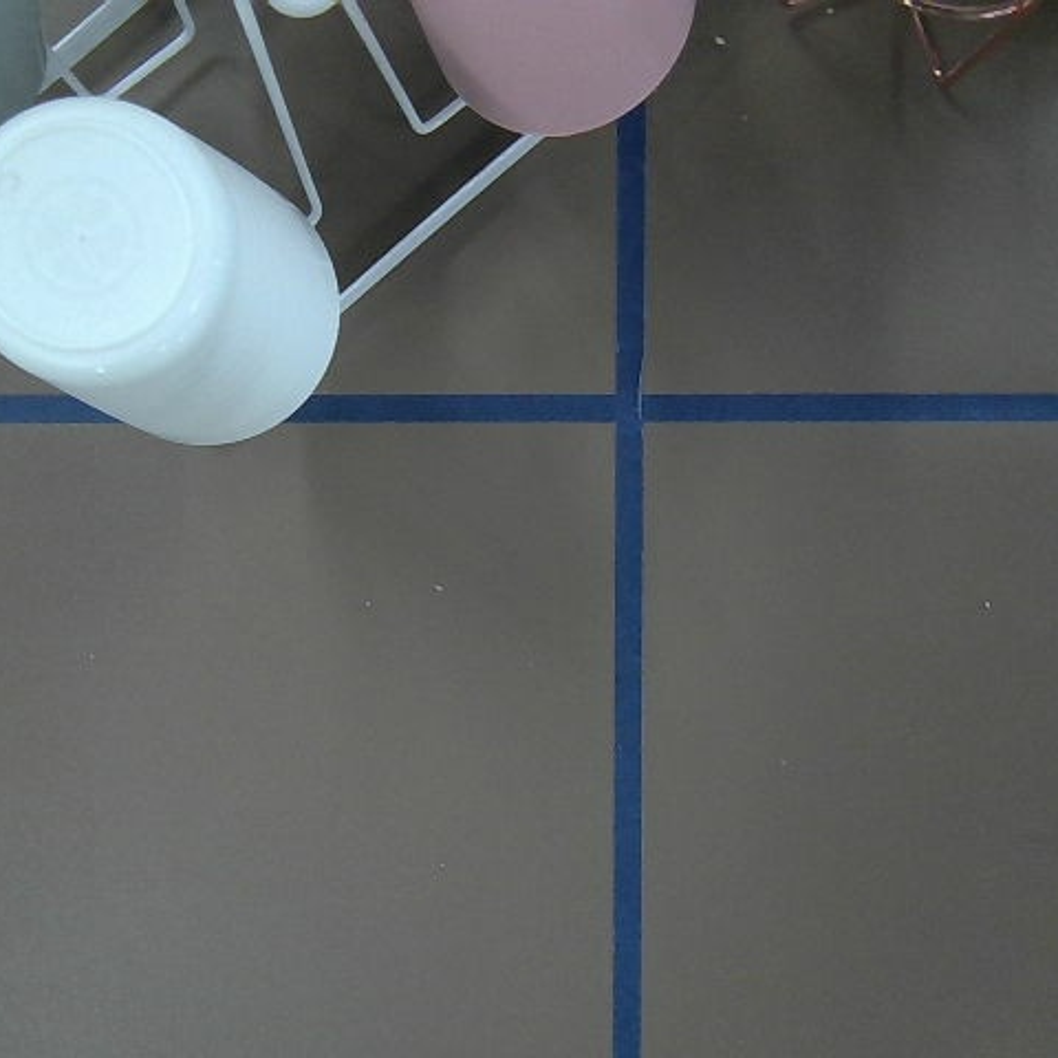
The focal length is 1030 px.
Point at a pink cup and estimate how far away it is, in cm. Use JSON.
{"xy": [549, 67], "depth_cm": 27.1}
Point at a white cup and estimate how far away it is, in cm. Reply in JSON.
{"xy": [122, 258], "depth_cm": 20.2}
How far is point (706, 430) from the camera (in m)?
0.361
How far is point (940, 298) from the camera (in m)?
0.357
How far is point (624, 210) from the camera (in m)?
0.358
